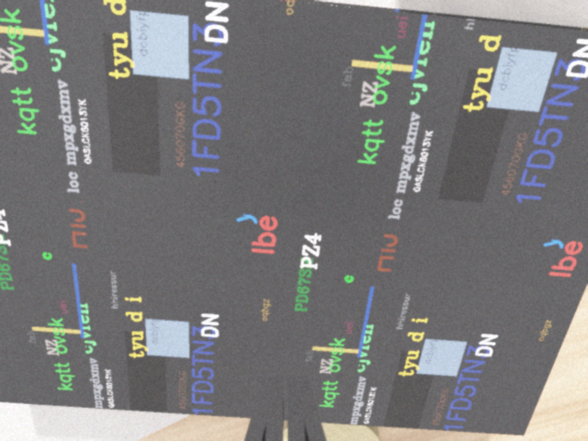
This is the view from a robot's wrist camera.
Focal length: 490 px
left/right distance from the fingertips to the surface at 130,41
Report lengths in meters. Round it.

Left 0.04 meters.

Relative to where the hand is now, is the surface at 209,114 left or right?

Left.

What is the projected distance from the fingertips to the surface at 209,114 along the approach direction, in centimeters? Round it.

5 centimeters.

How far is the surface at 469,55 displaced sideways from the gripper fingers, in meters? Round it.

Right 0.05 meters.

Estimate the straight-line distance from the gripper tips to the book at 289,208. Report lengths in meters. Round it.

0.05 meters.

